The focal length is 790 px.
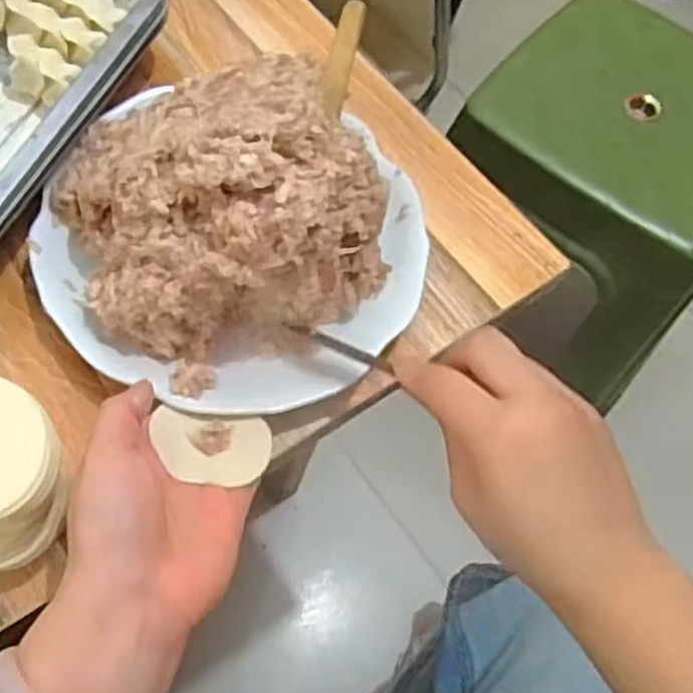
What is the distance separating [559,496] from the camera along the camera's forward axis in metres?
0.324

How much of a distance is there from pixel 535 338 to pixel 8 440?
3.032ft

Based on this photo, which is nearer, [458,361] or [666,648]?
[666,648]

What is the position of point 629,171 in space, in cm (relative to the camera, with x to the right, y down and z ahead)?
(28.5, -18.3, 84.8)

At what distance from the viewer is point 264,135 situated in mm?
360

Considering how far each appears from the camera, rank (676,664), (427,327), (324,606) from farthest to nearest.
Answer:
(324,606), (427,327), (676,664)

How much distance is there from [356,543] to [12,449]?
2.649 feet

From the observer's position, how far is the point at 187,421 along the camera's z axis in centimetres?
39.2

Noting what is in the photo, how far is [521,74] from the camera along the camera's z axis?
2.803 ft

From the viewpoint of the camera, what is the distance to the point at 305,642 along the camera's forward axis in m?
1.046

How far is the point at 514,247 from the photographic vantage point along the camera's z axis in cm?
50.6

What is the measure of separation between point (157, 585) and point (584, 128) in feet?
2.352

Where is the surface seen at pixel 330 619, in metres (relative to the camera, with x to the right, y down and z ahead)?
(-0.026, 0.352, 1.055)

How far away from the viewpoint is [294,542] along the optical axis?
1.072m

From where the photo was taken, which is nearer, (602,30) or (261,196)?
(261,196)

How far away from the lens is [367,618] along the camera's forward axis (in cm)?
105.6

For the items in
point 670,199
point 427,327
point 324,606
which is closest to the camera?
point 427,327

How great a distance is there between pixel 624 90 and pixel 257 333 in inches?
24.35

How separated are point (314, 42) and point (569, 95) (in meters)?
0.409

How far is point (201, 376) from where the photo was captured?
39.6 centimetres

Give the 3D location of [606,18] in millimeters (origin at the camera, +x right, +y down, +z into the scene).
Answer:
(279, -361, 886)

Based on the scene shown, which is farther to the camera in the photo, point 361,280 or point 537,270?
point 537,270

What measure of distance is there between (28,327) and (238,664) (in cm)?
73.5
